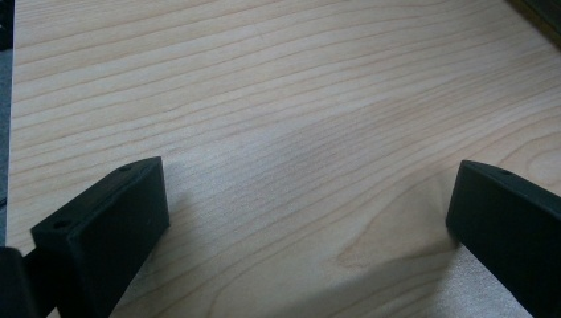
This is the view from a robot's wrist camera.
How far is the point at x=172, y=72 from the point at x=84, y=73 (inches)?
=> 1.5
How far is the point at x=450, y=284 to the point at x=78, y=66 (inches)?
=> 6.5
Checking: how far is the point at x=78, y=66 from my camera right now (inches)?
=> 4.9
